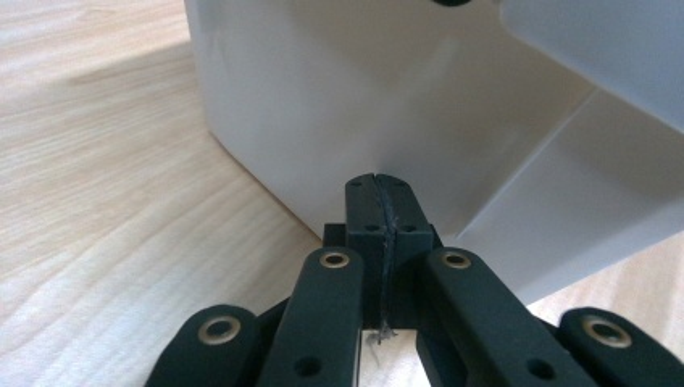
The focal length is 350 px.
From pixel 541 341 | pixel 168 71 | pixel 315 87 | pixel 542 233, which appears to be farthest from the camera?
pixel 168 71

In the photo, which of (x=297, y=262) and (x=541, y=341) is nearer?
(x=541, y=341)

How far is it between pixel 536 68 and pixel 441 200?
1.55 inches

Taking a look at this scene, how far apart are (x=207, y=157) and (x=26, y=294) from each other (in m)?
0.086

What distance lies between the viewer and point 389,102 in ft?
0.282

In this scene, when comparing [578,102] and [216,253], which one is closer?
[578,102]

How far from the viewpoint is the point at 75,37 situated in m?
0.204

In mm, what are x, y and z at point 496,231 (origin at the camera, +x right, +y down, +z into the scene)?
(38, 9, 85)

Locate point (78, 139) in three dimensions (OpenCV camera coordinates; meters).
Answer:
(-0.124, -0.025, 0.164)

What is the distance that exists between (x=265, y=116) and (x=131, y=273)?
3.13 inches

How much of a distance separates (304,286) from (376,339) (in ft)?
0.265

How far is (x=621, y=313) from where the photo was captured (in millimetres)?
165

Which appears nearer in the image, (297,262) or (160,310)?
(160,310)

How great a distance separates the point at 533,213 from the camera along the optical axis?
0.076 meters

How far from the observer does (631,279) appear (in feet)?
0.579

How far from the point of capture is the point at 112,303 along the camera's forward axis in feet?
0.415

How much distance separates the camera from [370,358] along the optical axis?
0.436 feet

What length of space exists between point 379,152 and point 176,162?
0.115 metres

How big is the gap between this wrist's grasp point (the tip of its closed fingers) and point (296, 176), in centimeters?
4.4

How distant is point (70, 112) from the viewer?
0.566ft

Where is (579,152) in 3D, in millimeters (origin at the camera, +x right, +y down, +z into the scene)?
(44, -7, 64)

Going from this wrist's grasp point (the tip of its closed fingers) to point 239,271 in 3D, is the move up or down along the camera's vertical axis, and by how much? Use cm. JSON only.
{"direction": "down", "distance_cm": 2.6}

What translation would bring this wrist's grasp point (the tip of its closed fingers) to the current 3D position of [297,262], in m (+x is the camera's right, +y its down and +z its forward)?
(-0.029, 0.023, 0.037)

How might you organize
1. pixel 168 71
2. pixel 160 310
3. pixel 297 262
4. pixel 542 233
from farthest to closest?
pixel 168 71, pixel 297 262, pixel 160 310, pixel 542 233

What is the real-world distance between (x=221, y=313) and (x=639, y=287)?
8.20 inches

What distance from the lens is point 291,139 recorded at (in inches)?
5.07

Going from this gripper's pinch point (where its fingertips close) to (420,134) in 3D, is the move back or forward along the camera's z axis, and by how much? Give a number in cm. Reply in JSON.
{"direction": "back", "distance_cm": 2.7}
